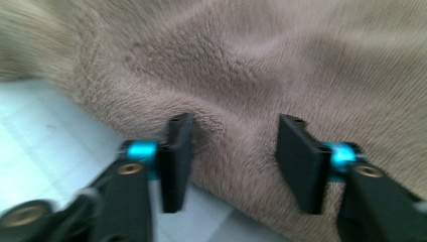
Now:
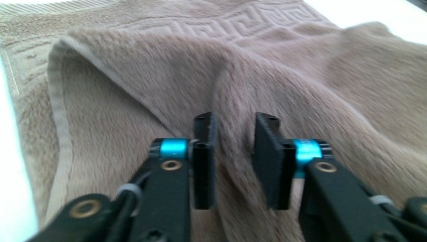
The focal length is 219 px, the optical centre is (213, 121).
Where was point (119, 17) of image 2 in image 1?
out of view
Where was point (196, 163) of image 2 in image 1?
on the gripper
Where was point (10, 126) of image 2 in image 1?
out of view
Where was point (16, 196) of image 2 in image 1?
out of view
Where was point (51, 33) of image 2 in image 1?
out of view
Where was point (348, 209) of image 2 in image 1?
on the gripper
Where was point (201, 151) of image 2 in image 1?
on the gripper
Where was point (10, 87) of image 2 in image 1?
out of view
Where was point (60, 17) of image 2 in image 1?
out of view
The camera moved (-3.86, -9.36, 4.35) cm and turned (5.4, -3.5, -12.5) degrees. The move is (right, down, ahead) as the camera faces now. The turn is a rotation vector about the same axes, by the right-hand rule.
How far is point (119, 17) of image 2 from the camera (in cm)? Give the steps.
Match in image 1: out of view, so can't triangulate
Estimated depth ≈ 19.8 cm
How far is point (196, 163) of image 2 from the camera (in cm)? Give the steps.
Match in image 1: it moves with the camera, so can't triangulate
Estimated depth ≈ 7.8 cm
